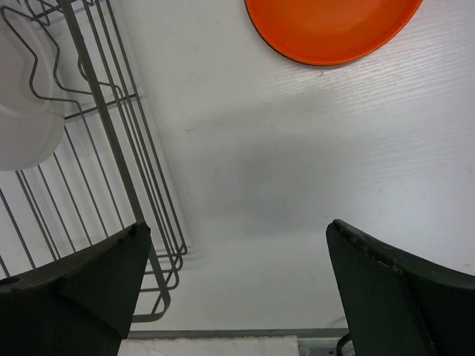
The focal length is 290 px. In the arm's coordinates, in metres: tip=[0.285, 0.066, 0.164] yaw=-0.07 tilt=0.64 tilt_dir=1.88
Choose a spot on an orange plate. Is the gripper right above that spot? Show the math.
Orange plate: at (317, 33)
Spot straight below the gripper: (280, 162)
Gap right in the picture ≈ 0.031 m
Gap up in the picture ≈ 0.120 m
Picture right, in the arm's axes = (cos(yaw), sin(yaw)) = (cos(-0.07), sin(-0.07)) = (0.998, -0.070)
Picture up, in the arm's axes = (-sin(yaw), cos(yaw)) = (0.070, 0.998)
Move = gap right × picture right + gap up × picture up = 0.031 × (0.998, -0.070) + 0.120 × (0.070, 0.998) = (0.039, 0.118) m
Target = tip + move = (0.285, 0.066) + (0.039, 0.118) = (0.324, 0.184) m
Distance to move = √(0.039² + 0.118²) = 0.124 m
Lined up (within 0.02 m)? 0.124 ≥ 0.02, so no
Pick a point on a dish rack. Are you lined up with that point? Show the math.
Dish rack: at (101, 183)
Spot straight below the gripper: (280, 162)
Gap right in the picture ≈ -0.226 m
Gap up in the picture ≈ -0.036 m
Picture right, in the arm's axes = (cos(yaw), sin(yaw)) = (cos(-0.07), sin(-0.07)) = (0.998, -0.070)
Picture up, in the arm's axes = (-sin(yaw), cos(yaw)) = (0.070, 0.998)
Move = gap right × picture right + gap up × picture up = -0.226 × (0.998, -0.070) + (-0.036) × (0.070, 0.998) = (-0.228, -0.020) m
Target = tip + move = (0.285, 0.066) + (-0.228, -0.020) = (0.057, 0.046) m
Distance to move = √((-0.228)² + (-0.020)²) = 0.229 m
Lined up (within 0.02 m)? 0.229 ≥ 0.02, so no
